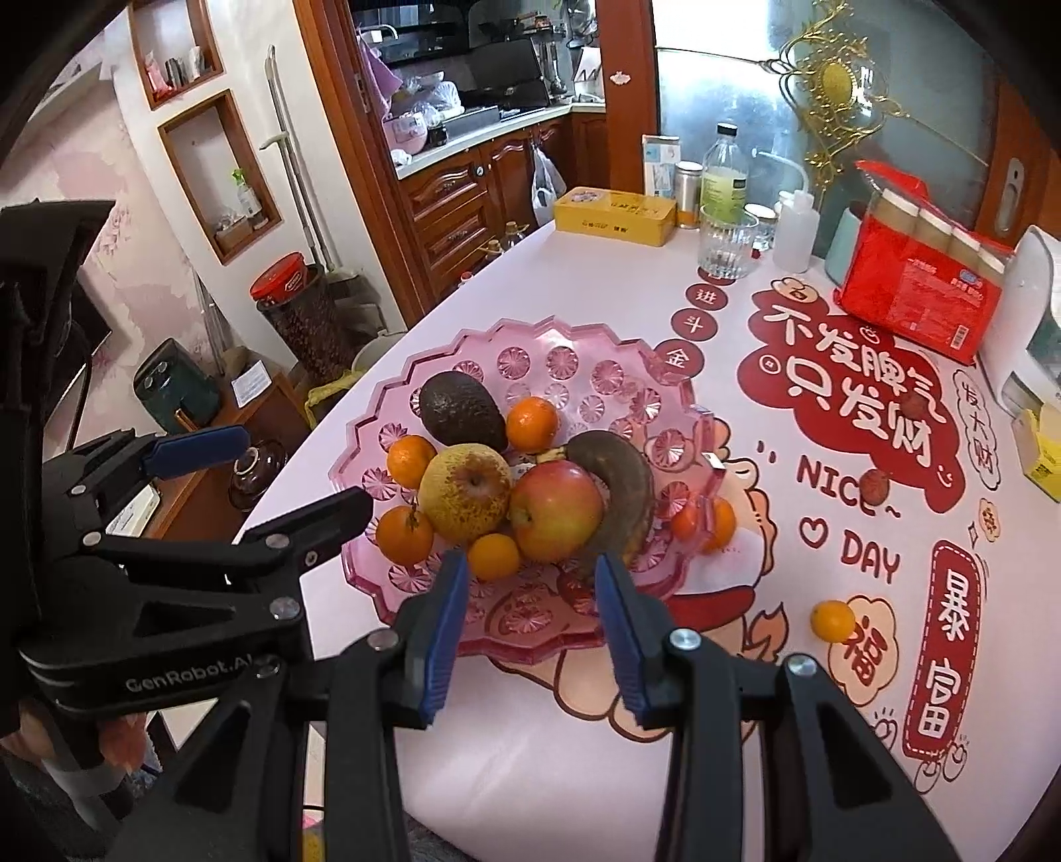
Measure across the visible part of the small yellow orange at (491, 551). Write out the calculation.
Physical size ≈ 3.1 cm
Opposite edges: (488, 533), (497, 579)
Size in pixels = sqrt((497 - 488)^2 + (579 - 533)^2) = 47 px
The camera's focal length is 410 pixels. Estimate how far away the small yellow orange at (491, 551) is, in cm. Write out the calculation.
Depth = focal length * physical size / size in pixels = 410 * 3.1 / 47 = 27.0 cm
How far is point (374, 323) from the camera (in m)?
1.428
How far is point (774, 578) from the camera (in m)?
0.263
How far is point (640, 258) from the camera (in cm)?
52.3
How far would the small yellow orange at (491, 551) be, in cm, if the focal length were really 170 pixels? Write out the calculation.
Depth = focal length * physical size / size in pixels = 170 * 3.1 / 47 = 11.2 cm
